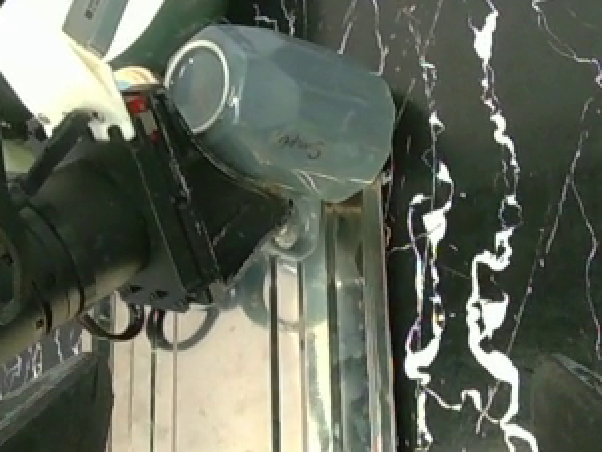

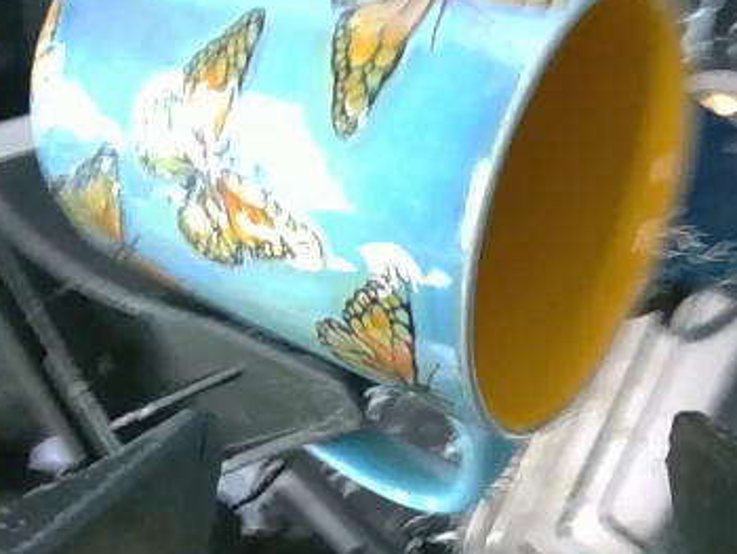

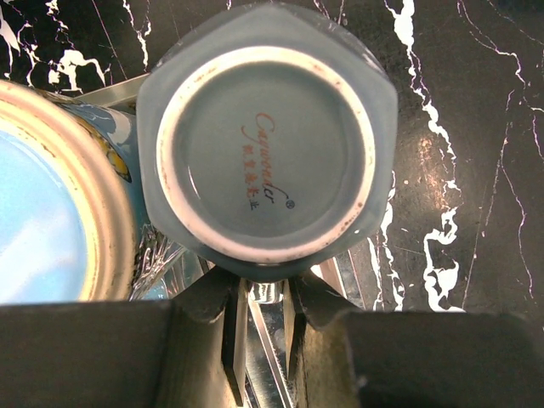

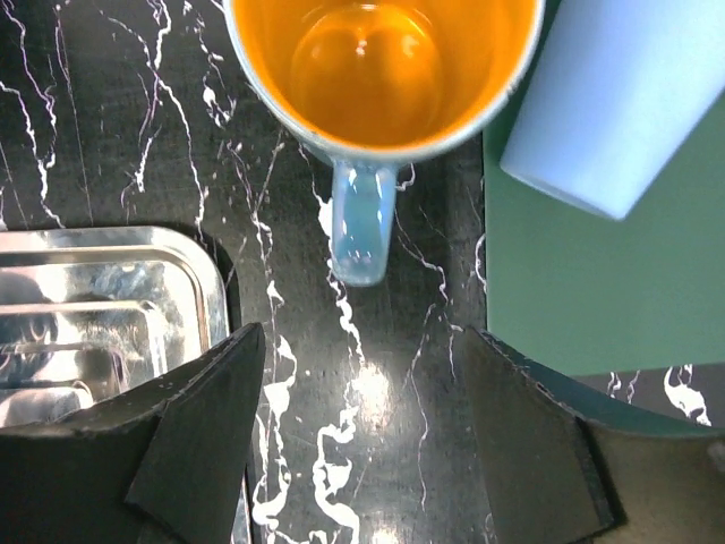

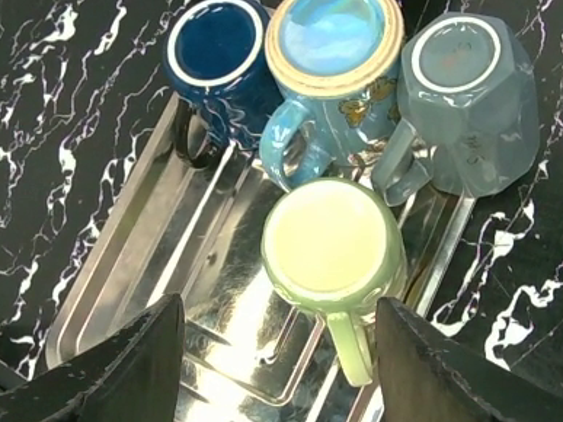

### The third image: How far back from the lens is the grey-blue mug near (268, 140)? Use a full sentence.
The camera is separated from the grey-blue mug near (268, 140) by 3 inches.

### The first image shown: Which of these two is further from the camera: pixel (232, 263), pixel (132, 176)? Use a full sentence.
Looking at pixel (232, 263) and pixel (132, 176), the one further back is pixel (232, 263).

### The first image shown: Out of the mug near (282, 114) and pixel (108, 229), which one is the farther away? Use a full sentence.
Of the mug near (282, 114) and pixel (108, 229), the one farther from the camera is the mug near (282, 114).

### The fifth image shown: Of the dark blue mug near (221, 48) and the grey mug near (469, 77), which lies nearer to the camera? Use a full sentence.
Of the two, the dark blue mug near (221, 48) and the grey mug near (469, 77), the one nearest the camera is the grey mug.

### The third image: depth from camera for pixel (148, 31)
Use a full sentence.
As far as I can tell, pixel (148, 31) is 7 inches from the camera.

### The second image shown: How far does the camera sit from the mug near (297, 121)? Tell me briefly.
The mug near (297, 121) sits 5 inches from the camera.

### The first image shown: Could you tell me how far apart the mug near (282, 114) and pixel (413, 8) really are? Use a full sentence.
Measured point to point, the mug near (282, 114) and pixel (413, 8) are 6 inches apart.

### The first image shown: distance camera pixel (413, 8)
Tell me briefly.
In camera coordinates, pixel (413, 8) has a depth of 19 inches.

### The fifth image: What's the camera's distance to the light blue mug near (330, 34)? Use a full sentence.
The camera is separated from the light blue mug near (330, 34) by 13 inches.

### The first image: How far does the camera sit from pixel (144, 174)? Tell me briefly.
The photo places pixel (144, 174) at a depth of 13 inches.

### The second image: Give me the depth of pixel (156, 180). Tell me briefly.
Looking through the camera, pixel (156, 180) is about 6 inches away.

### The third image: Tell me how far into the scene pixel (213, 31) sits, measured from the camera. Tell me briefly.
The z-distance from the camera to pixel (213, 31) is 3 inches.

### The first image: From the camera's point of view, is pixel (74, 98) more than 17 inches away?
no

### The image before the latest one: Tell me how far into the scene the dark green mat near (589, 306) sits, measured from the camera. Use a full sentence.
The dark green mat near (589, 306) sits 10 inches from the camera.

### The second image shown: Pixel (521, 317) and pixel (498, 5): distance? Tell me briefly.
Pixel (521, 317) and pixel (498, 5) sit about 3 inches from each other.

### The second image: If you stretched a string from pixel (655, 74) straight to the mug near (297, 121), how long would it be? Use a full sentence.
Taking depth into account, pixel (655, 74) and the mug near (297, 121) are 3 inches apart.

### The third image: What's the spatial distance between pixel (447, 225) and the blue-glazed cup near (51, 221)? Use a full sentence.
Going straight from pixel (447, 225) to the blue-glazed cup near (51, 221) covers 8 inches.

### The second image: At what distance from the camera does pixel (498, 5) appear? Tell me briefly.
Along the camera's viewing axis, pixel (498, 5) is 5 inches out.

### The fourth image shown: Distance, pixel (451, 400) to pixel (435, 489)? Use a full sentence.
A string stretched from pixel (451, 400) to pixel (435, 489) would measure 2 inches.

